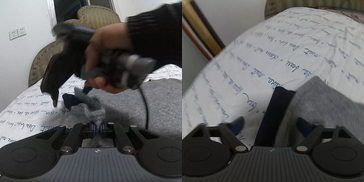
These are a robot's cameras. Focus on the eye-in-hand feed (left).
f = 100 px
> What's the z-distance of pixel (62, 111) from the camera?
29.5 cm
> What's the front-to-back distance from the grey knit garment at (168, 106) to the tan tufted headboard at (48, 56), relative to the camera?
70.7 cm
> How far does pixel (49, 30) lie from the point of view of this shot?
88.7 cm
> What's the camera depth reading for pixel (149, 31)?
8.0 cm
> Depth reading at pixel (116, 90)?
13.3 cm
